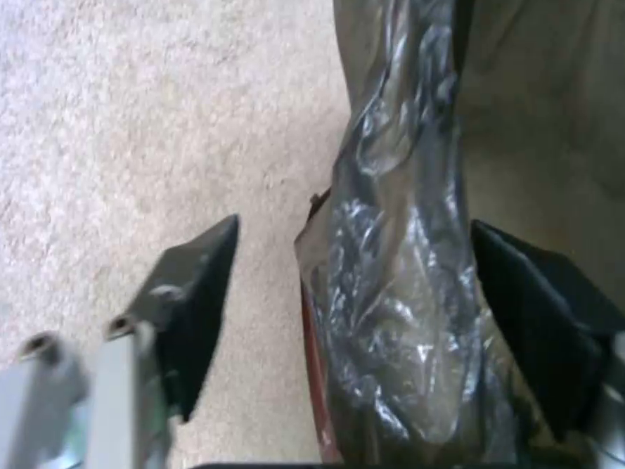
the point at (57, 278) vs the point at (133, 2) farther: The point at (133, 2)
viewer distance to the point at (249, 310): 0.318 meters
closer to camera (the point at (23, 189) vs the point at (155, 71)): The point at (23, 189)
